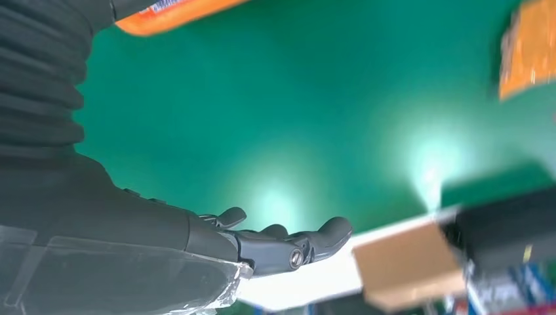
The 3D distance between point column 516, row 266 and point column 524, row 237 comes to 14 cm.
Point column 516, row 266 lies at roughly 65 cm from the camera.
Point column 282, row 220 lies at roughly 56 cm from the camera.
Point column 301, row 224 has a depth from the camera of 58 cm.
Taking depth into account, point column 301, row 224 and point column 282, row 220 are 4 cm apart.
